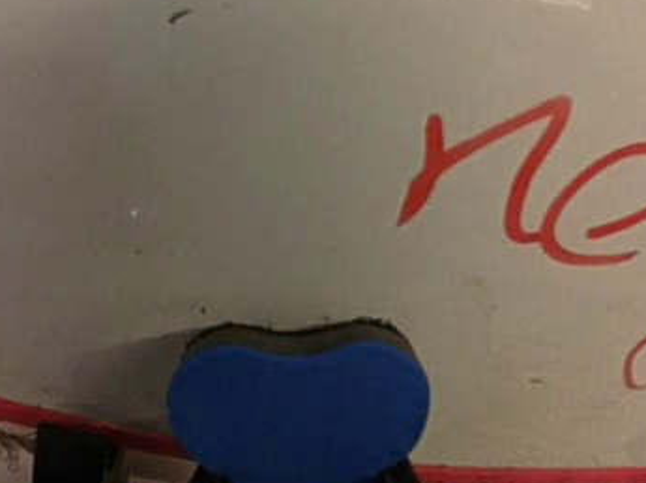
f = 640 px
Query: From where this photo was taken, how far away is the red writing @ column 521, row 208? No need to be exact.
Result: 92 millimetres
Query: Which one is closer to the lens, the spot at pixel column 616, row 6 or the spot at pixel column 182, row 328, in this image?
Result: the spot at pixel column 616, row 6
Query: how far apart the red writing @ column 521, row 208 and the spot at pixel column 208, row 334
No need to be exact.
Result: 52 millimetres
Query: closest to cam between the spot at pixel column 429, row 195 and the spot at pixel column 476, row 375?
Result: the spot at pixel column 429, row 195
